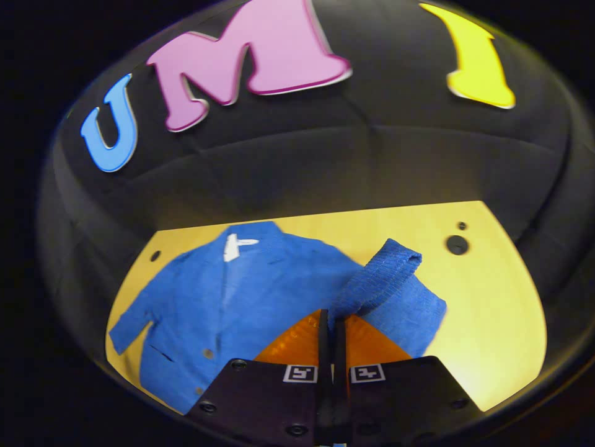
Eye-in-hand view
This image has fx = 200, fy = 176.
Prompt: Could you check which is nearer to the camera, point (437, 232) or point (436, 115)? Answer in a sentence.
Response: From the camera's viewpoint, the closer of point (437, 232) and point (436, 115) is point (436, 115).

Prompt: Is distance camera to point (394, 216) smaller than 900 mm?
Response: Yep

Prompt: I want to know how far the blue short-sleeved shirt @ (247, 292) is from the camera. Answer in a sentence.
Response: The blue short-sleeved shirt @ (247, 292) appears at a camera distance of 323 mm.

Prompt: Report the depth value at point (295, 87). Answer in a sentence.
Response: In camera coordinates, point (295, 87) has a depth of 232 mm.

